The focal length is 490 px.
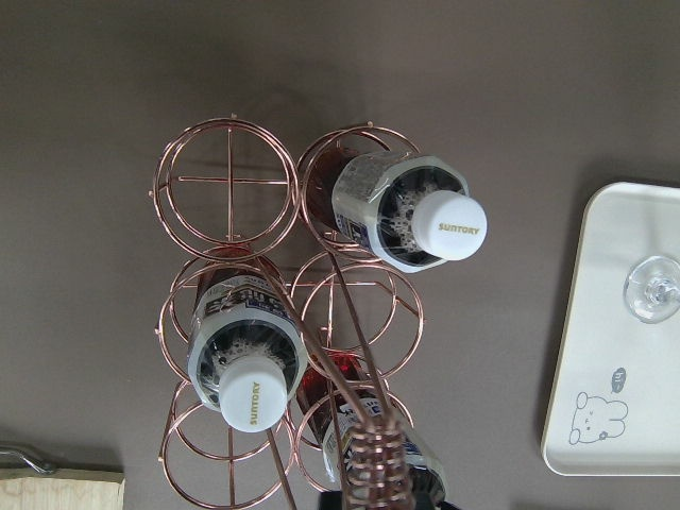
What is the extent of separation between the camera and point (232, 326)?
0.902 ft

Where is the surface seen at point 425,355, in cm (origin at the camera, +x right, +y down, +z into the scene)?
(8.4, 9.6, 48.6)

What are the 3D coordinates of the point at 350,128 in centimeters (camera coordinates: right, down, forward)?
(0.8, -11.2, 42.5)

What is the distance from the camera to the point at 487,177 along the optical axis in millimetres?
462

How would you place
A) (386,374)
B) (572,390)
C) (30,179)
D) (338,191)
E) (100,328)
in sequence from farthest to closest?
(572,390) → (386,374) → (100,328) → (30,179) → (338,191)

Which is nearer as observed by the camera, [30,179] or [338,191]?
[338,191]

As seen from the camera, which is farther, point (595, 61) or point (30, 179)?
point (595, 61)

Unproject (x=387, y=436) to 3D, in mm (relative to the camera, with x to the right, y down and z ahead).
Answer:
(24, 90, 250)

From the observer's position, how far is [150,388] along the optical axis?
1.482ft

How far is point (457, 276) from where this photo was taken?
1.560 feet

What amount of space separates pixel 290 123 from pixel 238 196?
7.7 centimetres

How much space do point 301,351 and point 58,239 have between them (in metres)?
0.261

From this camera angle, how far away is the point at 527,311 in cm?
49.3

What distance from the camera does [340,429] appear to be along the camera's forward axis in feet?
1.102

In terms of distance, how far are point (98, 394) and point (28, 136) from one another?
0.754 ft

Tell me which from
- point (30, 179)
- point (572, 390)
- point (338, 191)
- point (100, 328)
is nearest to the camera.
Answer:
point (338, 191)

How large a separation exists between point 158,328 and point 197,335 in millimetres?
167

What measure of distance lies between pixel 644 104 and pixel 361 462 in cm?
43.5

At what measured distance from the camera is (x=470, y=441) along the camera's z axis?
510 mm

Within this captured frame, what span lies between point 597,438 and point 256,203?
43.7 centimetres

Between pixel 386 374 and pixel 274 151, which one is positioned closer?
pixel 274 151

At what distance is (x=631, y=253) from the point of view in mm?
496

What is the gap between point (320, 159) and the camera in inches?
15.75
